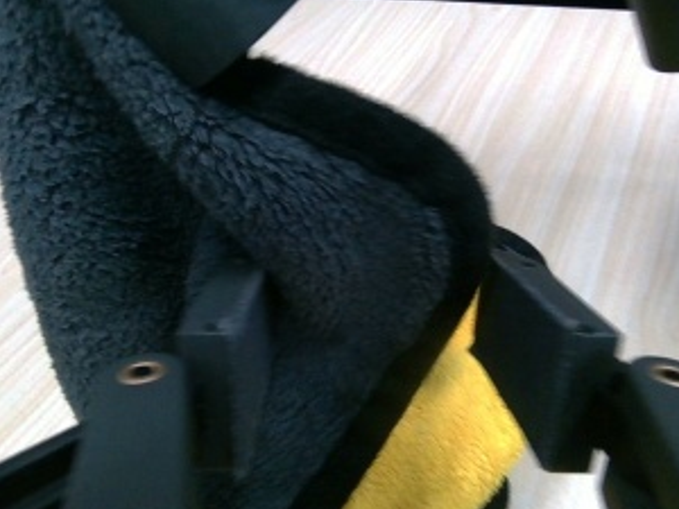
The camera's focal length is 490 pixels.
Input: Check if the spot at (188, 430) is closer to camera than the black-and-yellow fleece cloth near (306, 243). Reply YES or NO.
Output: YES
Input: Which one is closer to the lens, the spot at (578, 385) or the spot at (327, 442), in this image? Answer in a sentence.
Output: The spot at (578, 385) is nearer.
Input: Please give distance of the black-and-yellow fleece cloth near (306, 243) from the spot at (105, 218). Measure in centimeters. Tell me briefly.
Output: Straight line: 4.2 cm.
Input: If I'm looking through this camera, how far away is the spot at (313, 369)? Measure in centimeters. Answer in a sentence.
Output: The depth is 11.1 cm.
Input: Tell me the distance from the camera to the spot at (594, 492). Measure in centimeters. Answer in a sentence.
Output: I'd estimate 17.1 cm.
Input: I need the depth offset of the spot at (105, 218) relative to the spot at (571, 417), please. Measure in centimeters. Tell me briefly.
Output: Estimated 2.4 cm.
